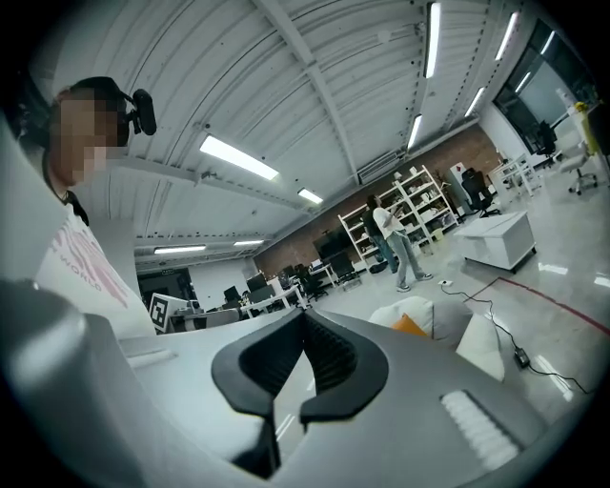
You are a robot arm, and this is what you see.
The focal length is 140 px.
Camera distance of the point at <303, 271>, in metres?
The camera is 4.582 metres from the point at <303, 271>.
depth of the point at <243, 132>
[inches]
61.4 inches.
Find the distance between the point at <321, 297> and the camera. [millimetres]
Somewhere near 4037 millimetres.
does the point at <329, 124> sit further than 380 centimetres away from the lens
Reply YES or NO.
NO.
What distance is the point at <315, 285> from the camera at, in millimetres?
The camera is 4370 millimetres from the point at <315, 285>.
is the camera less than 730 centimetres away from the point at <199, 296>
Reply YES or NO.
YES.
